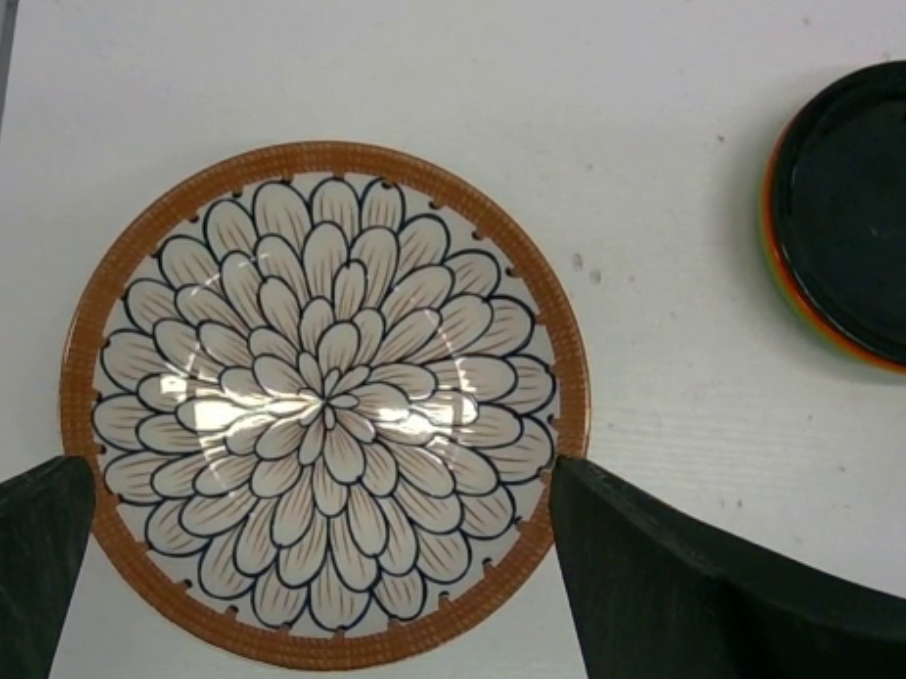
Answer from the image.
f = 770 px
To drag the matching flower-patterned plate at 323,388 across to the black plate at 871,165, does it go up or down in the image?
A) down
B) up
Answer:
B)
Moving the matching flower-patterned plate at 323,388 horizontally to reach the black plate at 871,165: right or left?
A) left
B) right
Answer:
B)
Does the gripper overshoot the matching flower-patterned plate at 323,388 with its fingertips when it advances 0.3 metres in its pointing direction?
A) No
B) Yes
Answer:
B)
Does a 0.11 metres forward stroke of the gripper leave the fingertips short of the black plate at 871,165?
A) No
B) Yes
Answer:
B)
